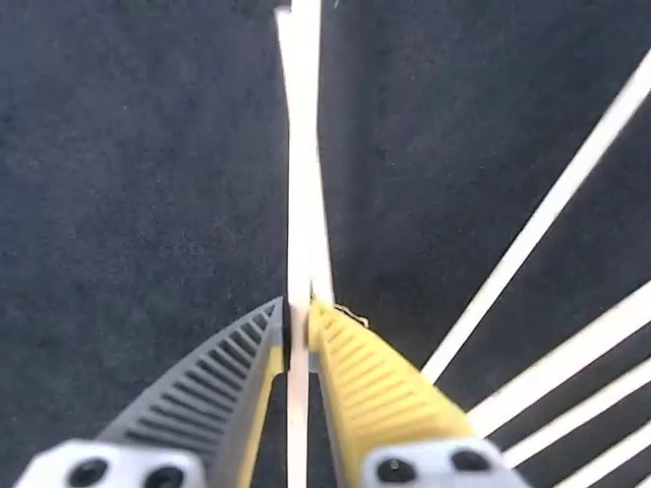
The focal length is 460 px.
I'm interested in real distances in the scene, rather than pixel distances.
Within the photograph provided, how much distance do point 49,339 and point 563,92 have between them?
0.553 feet

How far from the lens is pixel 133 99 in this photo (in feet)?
0.400

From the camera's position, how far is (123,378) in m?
0.154

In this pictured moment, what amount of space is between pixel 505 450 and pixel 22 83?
0.632 feet

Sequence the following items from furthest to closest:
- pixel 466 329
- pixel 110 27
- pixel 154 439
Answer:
pixel 466 329, pixel 110 27, pixel 154 439

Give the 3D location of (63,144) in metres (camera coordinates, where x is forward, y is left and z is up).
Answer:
(0.126, 0.068, 0.025)

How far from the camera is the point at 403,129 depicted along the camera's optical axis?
0.415 feet

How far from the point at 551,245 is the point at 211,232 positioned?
10.2 cm

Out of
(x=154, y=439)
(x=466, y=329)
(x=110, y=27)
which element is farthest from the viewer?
(x=466, y=329)

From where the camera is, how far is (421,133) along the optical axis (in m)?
0.127

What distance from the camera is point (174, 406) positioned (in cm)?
8.7

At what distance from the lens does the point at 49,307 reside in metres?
0.144

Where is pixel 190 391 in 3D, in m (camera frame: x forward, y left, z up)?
(0.091, 0.024, -0.030)

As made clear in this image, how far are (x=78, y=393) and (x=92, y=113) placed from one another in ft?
0.308

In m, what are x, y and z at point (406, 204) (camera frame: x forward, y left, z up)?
(0.135, -0.027, 0.010)

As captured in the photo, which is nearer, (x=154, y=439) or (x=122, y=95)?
(x=154, y=439)

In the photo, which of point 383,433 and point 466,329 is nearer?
point 383,433

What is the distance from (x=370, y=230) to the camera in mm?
137

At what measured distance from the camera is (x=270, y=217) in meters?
0.135

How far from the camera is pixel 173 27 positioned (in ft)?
0.379

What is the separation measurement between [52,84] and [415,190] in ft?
0.331

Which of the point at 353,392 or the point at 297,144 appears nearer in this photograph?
the point at 353,392
